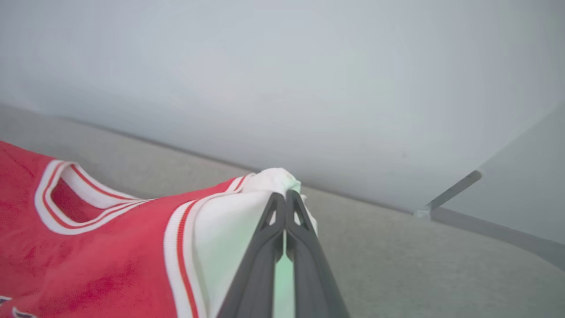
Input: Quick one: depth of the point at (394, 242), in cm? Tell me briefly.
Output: Somewhere near 25.7 centimeters.
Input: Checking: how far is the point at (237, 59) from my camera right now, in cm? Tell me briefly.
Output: About 25.5 centimeters.
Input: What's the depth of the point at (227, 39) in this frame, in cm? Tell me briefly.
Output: It's 23.7 centimeters away.
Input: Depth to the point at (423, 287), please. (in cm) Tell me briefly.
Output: 22.8 centimeters.
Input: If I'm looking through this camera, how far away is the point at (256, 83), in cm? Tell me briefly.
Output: Its depth is about 27.6 centimeters.
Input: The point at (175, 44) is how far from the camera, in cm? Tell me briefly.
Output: Roughly 25.5 centimeters from the viewpoint.
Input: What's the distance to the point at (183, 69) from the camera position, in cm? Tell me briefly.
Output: Roughly 28.0 centimeters from the viewpoint.
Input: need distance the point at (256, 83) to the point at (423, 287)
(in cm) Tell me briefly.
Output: Best guess: 29.8 centimeters.
